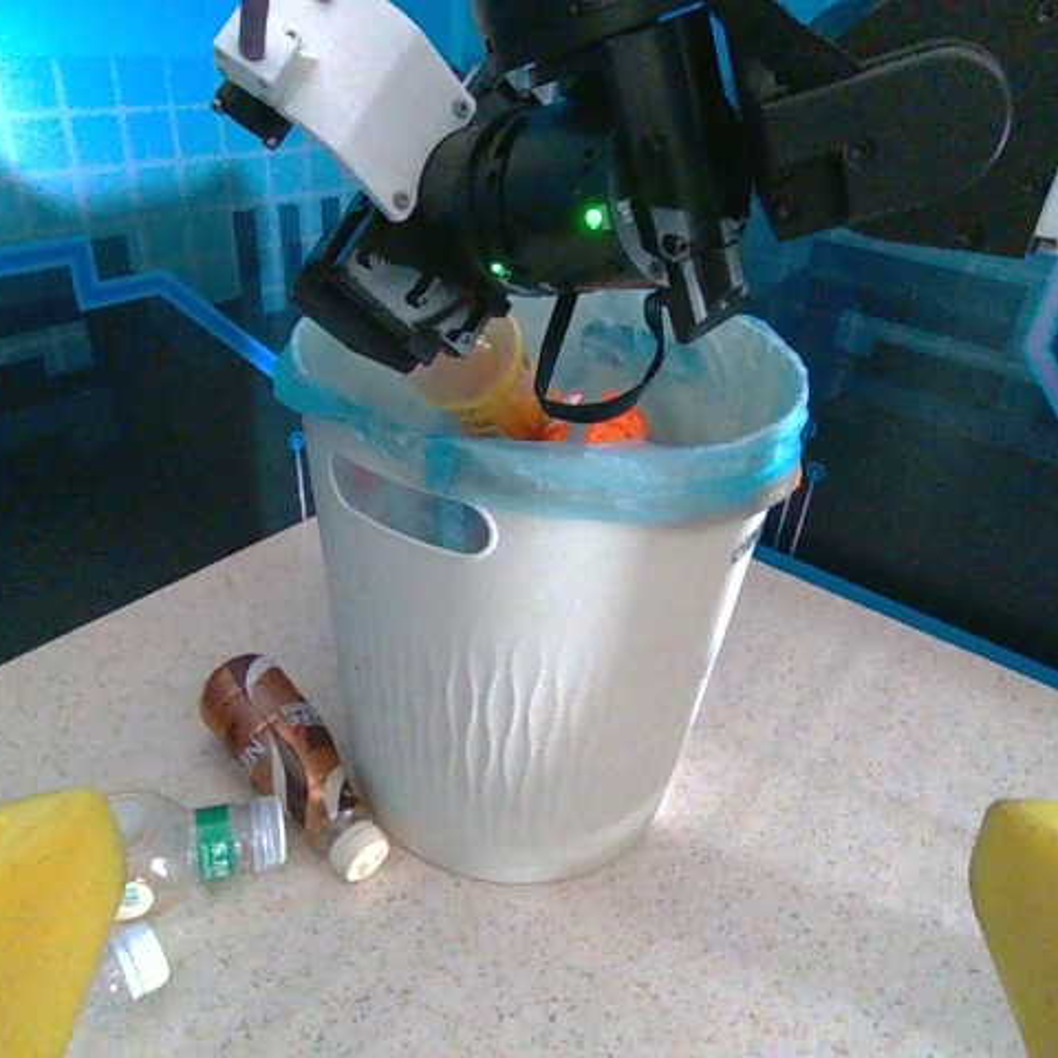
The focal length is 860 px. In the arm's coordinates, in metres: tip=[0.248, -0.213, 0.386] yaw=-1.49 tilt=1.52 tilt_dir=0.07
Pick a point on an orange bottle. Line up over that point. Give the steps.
Orange bottle: pixel (488, 380)
Spot straight below the gripper: below the image
Error right in the image ≈ -0.021 m
Error up in the image ≈ 0.302 m
Image right, in the arm's axes = (cos(yaw), sin(yaw)) = (cos(-1.49), sin(-1.49)) = (0.081, -0.997)
Image up, in the arm's axes = (-sin(yaw), cos(yaw)) = (0.997, 0.081)
Move = error right × image right + error up × image up = -0.021 × (0.081, -0.997) + 0.302 × (0.997, 0.081) = (0.299, 0.045) m
Goal = tip + move = (0.248, -0.213) + (0.299, 0.045) = (0.547, -0.168) m
Distance to move = √(0.299² + 0.045²) = 0.302 m
Lined up to begin with (within 0.02 m)? 0.302 ≥ 0.02, so no
